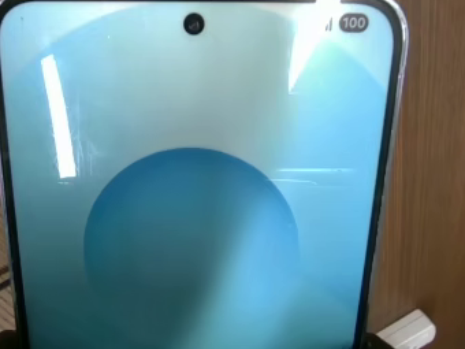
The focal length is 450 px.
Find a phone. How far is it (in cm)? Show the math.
Pixel: (196, 103)
Edge pixels: (6, 216), (378, 216)
Size in pixels = 378 - 6 = 372 px
Physical size ~ 7.0 cm
Distance from the camera = focal length * physical size / size in pixels = 450 * 7.0 / 372 = 8.5 cm
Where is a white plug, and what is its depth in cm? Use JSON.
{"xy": [409, 333], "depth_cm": 49.6}
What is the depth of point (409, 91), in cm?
29.1
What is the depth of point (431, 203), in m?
0.384
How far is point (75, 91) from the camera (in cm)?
7.8
